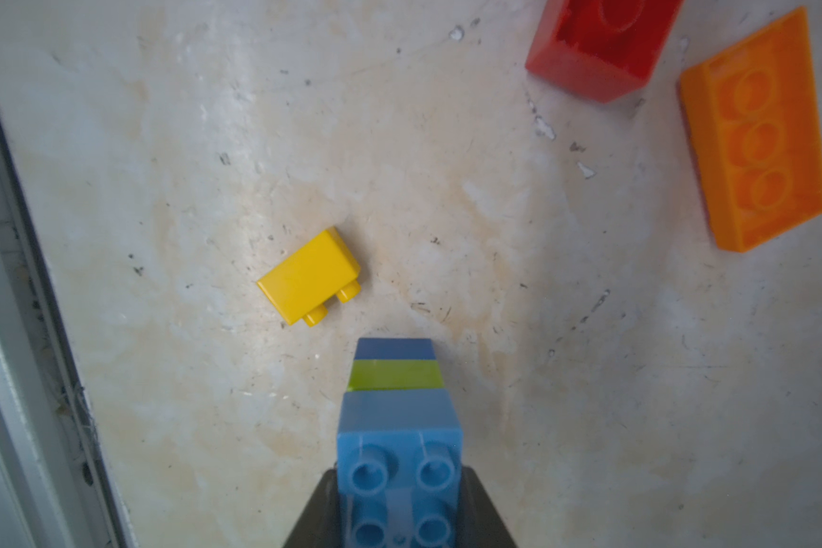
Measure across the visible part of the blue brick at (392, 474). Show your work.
True size ≈ 3.1 cm
Edge pixels: (338, 474), (460, 474)
Apparent size = 460 − 338 = 122 px
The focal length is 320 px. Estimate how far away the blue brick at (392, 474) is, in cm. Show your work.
Distance from the camera = focal length × true size ÷ apparent size = 320 × 3.1 ÷ 122 = 8.1 cm
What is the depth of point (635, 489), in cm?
15.8
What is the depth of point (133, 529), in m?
0.160
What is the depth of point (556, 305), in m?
0.133
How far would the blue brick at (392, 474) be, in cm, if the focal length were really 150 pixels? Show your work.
Distance from the camera = focal length × true size ÷ apparent size = 150 × 3.1 ÷ 122 = 3.8 cm
